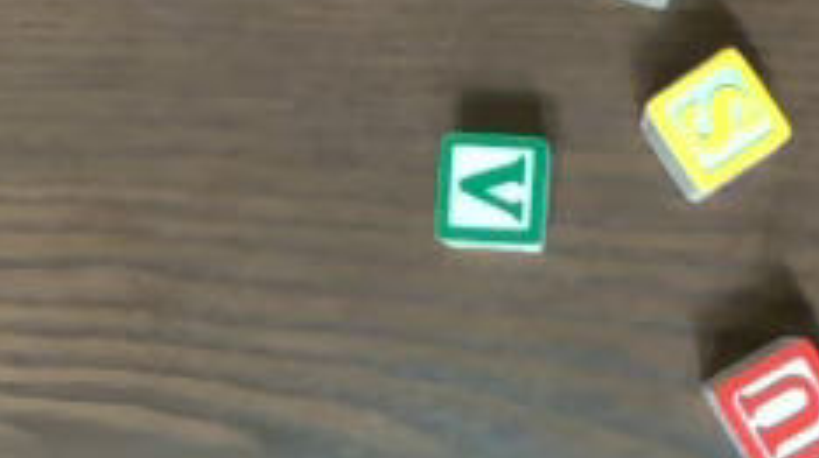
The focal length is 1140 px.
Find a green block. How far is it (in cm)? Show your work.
Position in the image: (498, 166)
Edge pixels: (489, 250), (497, 138)
Span in pixels = sqrt((497 - 489)^2 + (250 - 138)^2) = 112 px
Physical span: about 3.1 cm
Distance = focal length * physical span / span in pixels = 1140 * 3.1 / 112 = 31.6 cm
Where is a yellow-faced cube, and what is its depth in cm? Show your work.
Position in the image: (715, 124)
Edge pixels: (663, 158), (765, 90)
Span in pixels = sqrt((765 - 663)^2 + (158 - 90)^2) = 123 px
Physical span: about 3.3 cm
Distance = focal length * physical span / span in pixels = 1140 * 3.3 / 123 = 30.6 cm
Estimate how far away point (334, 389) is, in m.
0.353
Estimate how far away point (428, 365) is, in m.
0.351
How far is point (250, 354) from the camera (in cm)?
35.6
